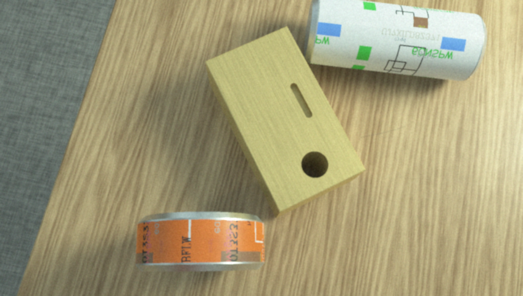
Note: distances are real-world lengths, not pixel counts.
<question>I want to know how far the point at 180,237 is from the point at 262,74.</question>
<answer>About 13.6 cm</answer>
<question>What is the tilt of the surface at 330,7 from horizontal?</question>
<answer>About 13°</answer>
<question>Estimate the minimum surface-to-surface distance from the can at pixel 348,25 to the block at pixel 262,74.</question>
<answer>About 0.8 cm</answer>
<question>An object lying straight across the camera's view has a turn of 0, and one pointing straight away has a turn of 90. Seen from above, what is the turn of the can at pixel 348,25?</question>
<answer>About 6°</answer>
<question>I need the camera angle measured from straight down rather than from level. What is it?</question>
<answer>About 14°</answer>
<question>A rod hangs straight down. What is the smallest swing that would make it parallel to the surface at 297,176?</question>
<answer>About 90°</answer>
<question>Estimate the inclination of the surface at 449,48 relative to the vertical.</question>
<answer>About 58°</answer>
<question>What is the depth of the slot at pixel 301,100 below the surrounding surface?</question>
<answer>About 0.5 cm</answer>
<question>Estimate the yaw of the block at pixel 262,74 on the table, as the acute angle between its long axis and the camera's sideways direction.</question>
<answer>About 64°</answer>
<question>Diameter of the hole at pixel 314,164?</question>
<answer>About 1.9 cm</answer>
